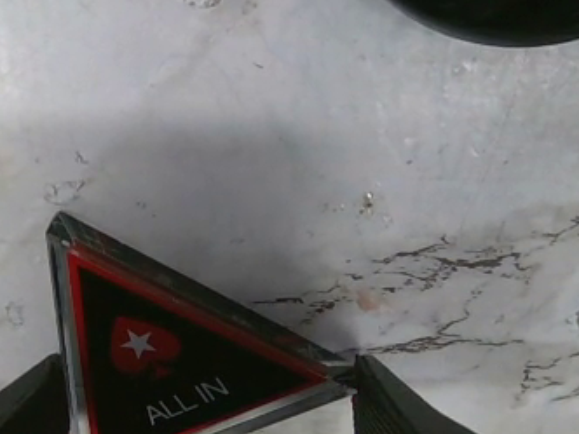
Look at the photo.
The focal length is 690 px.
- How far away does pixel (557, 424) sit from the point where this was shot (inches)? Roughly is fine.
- The camera is 7 inches from pixel (557, 424).
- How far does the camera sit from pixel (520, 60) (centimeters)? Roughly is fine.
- Roughly 12 centimeters.
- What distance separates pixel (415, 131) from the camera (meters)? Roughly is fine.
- I'd say 0.13 meters.
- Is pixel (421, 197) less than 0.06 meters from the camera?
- no
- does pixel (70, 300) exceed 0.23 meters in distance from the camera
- no
